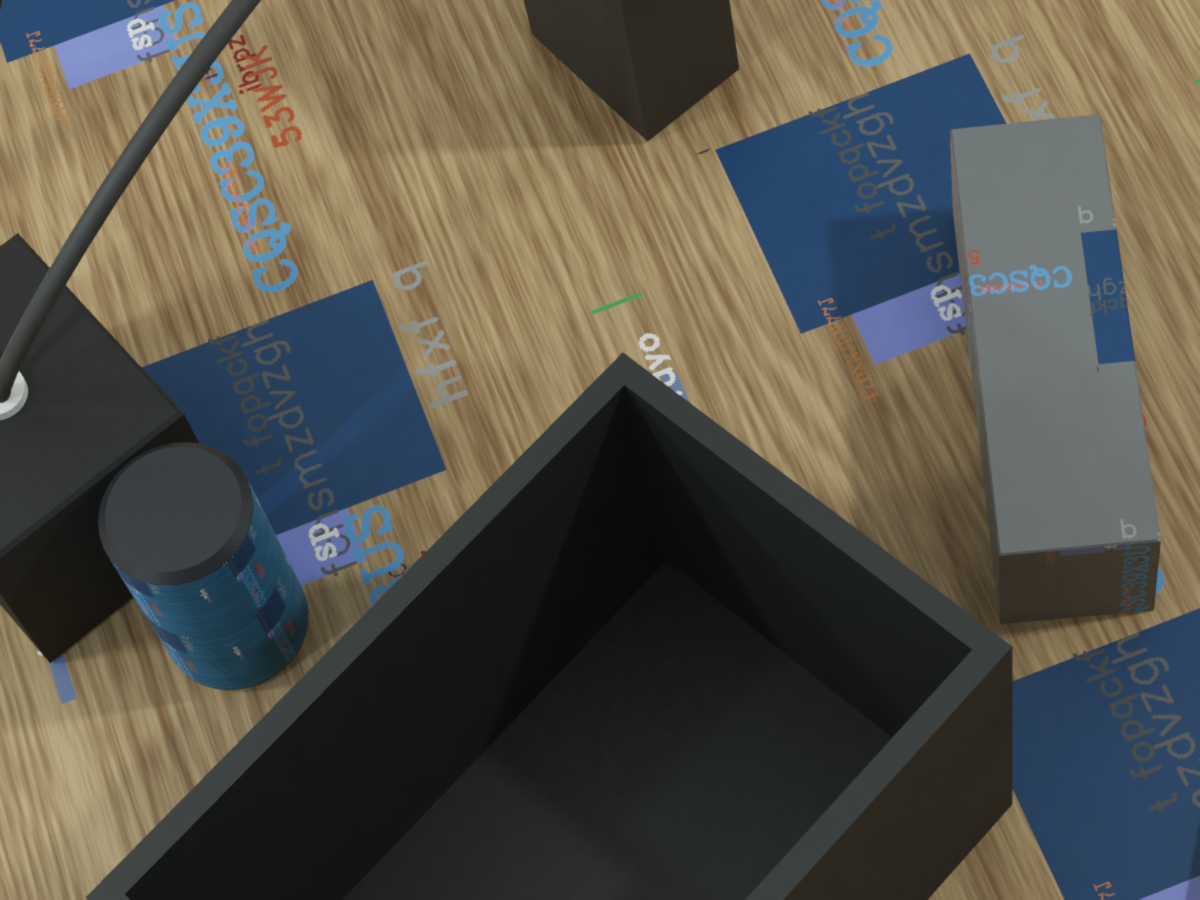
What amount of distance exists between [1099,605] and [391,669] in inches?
12.59

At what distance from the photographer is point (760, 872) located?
1295mm

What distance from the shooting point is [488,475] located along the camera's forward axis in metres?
1.40

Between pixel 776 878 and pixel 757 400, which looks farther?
pixel 757 400

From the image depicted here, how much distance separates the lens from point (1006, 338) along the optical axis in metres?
1.32

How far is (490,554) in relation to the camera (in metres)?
1.22

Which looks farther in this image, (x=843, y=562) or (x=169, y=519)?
(x=169, y=519)

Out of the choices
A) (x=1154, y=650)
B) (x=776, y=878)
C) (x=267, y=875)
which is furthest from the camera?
(x=1154, y=650)

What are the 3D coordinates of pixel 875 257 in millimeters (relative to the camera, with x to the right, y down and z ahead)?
(129, -90, 1428)

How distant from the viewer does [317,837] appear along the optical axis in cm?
125.3

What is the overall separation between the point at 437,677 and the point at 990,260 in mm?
308

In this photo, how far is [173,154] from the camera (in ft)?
4.93

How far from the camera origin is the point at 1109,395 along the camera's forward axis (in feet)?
4.26

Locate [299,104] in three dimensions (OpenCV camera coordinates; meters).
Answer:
(-0.148, -0.170, 1.506)

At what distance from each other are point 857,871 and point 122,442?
372 millimetres

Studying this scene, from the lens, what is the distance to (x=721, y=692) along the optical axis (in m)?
1.33

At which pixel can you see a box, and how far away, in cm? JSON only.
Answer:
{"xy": [1053, 372], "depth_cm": 130.8}

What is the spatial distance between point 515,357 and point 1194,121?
33.9 centimetres
